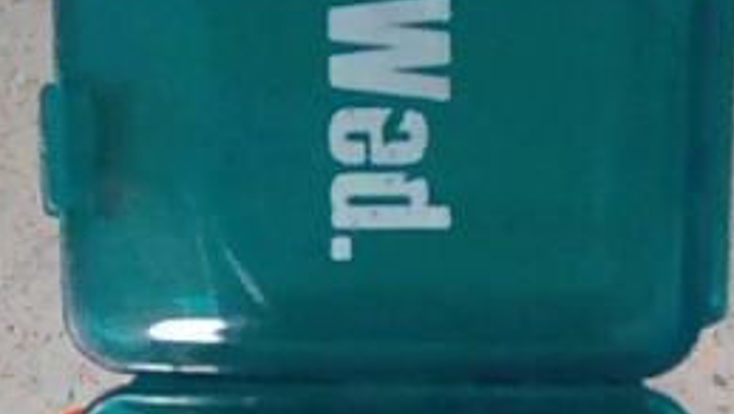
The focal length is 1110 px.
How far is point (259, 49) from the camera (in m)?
0.066
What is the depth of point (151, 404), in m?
0.069
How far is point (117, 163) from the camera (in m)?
0.067
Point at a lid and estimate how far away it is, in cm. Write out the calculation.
Location: (367, 131)
Endpoints: (43, 131), (729, 139)
Size in pixels = √((729 − 43)² + (139 − 131)²) = 686 px
Physical size ≈ 4.2 cm
Depth = focal length × physical size / size in pixels = 1110 × 4.2 / 686 = 6.8 cm
